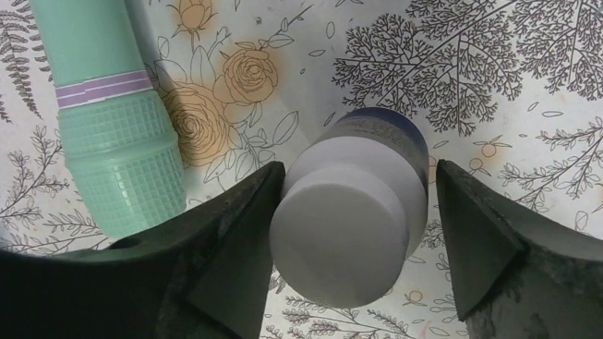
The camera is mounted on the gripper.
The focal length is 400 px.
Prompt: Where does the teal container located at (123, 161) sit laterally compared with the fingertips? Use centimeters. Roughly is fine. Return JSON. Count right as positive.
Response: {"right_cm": -10}

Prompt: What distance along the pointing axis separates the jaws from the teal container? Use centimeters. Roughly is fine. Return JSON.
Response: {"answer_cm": 1}

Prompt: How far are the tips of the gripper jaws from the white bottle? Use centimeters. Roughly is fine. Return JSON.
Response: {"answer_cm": 4}

